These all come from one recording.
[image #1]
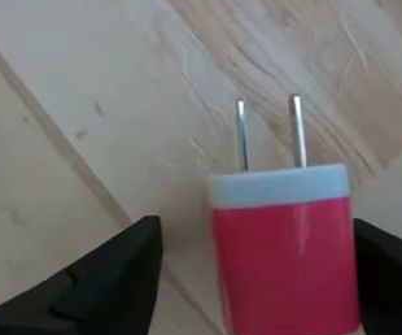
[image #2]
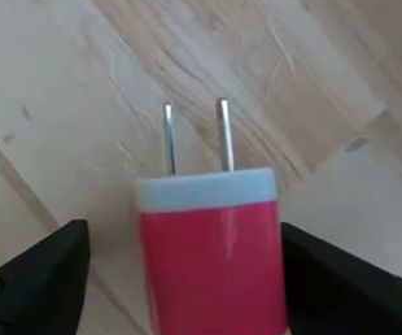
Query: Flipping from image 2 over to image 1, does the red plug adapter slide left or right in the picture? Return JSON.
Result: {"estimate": "right"}
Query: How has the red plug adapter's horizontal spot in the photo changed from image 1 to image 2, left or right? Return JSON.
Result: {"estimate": "left"}
